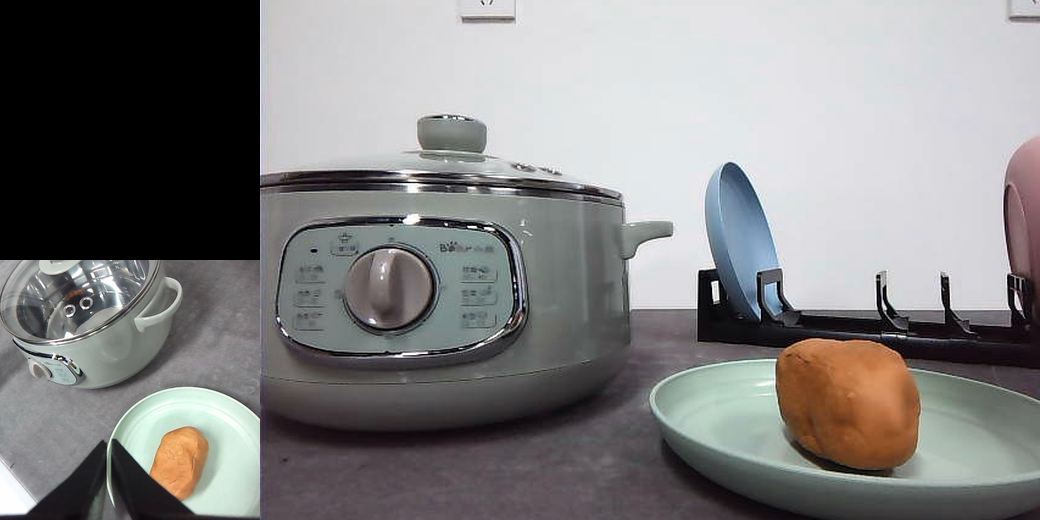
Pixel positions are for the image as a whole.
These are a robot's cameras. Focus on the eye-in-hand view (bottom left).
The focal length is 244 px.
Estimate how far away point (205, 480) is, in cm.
29.7
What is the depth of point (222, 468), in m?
0.296
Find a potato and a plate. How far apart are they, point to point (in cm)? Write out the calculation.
Potato: pixel (179, 461), depth ≈ 26.5 cm
Plate: pixel (249, 422), depth ≈ 29.6 cm
Difference in the image plane ≈ 10.0 cm
Depth difference = 29.6 - 26.5 = 3.1 cm
Distance = √(difference in the image plane² + depth difference²) = √(10.0² + 3.1²) = 10.5 cm
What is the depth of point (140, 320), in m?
0.293
